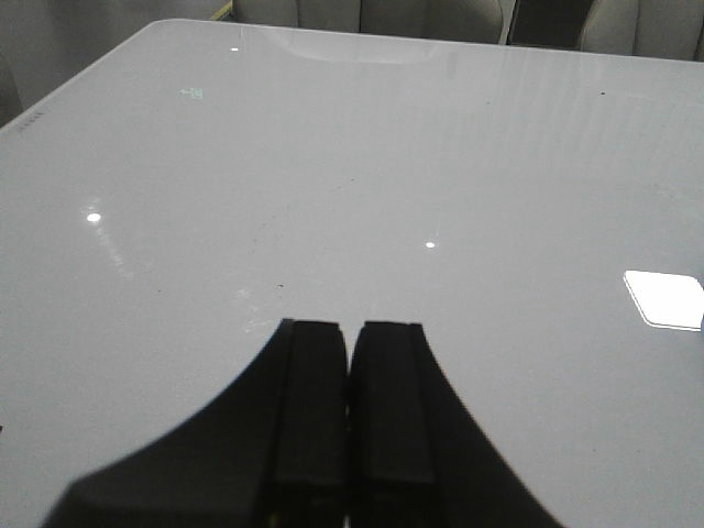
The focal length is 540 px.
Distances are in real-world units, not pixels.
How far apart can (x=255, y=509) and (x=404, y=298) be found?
284mm

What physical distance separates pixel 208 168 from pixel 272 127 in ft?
0.343

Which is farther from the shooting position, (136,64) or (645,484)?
(136,64)

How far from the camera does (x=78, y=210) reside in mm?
401

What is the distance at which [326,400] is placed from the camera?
8.7 cm

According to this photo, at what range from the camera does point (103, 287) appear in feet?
1.099

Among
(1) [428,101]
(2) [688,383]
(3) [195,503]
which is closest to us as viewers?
(3) [195,503]

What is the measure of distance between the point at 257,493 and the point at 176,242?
33.3 centimetres

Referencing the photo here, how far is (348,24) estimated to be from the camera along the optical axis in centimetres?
108.9

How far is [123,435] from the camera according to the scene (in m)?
0.255

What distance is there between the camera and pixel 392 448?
7.6 centimetres

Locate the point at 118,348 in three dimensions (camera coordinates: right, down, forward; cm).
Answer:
(-12.8, 5.9, 29.7)

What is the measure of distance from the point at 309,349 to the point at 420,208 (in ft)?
1.115

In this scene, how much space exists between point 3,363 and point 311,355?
10.15 inches

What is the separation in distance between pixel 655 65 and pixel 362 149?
548mm

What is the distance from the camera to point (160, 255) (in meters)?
0.364

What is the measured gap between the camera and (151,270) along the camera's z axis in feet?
1.152

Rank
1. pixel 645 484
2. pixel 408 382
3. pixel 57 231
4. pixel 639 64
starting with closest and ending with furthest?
1. pixel 408 382
2. pixel 645 484
3. pixel 57 231
4. pixel 639 64

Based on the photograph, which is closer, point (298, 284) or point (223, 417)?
point (223, 417)

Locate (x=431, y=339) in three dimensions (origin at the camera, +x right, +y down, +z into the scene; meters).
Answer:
(0.046, 0.058, 0.316)

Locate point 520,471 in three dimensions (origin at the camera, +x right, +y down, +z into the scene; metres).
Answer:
(0.078, 0.107, 0.252)

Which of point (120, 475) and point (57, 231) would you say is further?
point (57, 231)

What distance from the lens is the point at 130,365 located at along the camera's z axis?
28.7cm
